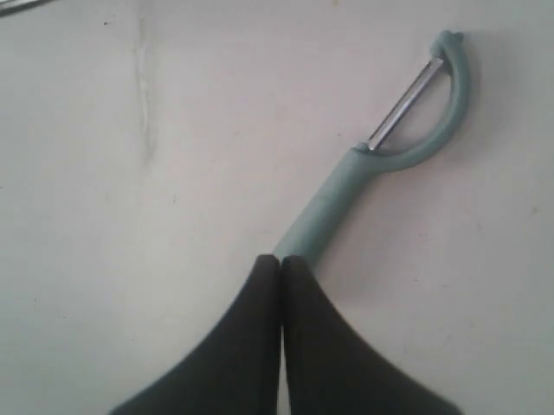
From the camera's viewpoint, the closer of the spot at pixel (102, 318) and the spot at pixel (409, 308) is the spot at pixel (409, 308).
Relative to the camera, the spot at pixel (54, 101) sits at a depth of twenty-four centimetres.
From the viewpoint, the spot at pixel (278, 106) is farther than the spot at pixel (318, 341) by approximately fourteen centimetres.
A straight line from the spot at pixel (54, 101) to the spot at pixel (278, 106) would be thirteen centimetres long.
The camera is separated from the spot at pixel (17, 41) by twenty-four centimetres.
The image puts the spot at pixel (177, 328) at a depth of twenty-six centimetres.
